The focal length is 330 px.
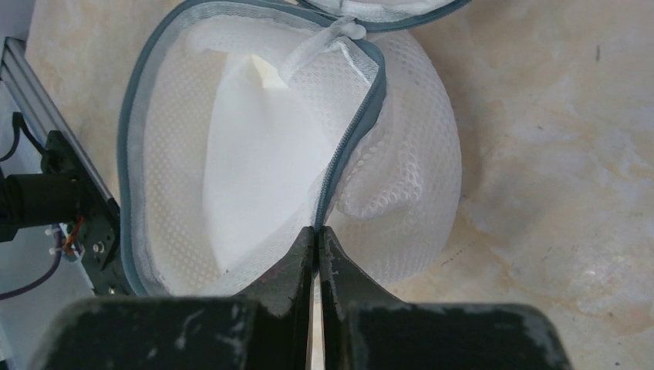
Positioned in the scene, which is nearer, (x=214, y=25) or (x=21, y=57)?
(x=214, y=25)

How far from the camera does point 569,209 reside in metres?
0.17

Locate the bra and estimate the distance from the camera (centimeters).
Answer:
[254, 162], 20.1 centimeters

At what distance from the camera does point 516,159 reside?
175mm

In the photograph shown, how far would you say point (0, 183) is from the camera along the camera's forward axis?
0.36 meters

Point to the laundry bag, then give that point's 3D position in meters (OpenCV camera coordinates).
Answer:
(401,177), at (0.032, -0.004, 0.144)

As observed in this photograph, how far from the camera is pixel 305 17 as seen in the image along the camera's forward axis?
0.555ft

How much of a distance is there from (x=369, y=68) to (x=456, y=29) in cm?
7.2

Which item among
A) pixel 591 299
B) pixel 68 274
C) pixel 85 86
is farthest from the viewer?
pixel 68 274

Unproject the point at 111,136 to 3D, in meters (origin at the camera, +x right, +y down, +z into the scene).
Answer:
(-0.251, -0.059, 0.384)

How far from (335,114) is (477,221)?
0.10m

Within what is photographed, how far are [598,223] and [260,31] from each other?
0.638 feet

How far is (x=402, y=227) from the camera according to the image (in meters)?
0.15

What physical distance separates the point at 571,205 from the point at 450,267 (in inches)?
2.78

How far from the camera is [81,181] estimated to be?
0.41 m

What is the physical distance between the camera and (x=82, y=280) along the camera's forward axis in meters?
0.44

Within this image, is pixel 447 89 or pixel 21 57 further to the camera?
pixel 21 57

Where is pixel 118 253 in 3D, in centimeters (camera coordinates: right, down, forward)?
(-24.3, 7.7, 38.4)

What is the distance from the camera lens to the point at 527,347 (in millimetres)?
30
